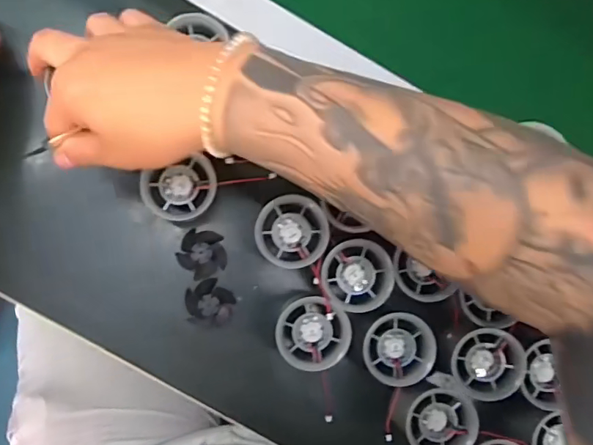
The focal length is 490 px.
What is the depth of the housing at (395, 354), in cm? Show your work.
Endpoints: (399, 312), (399, 387)
True size ≈ 6.0 cm
Size in the image = 387 - 312 = 75 px
Distance = focal length × true size / size in the image = 490 × 6.0 / 75 = 39.2 cm
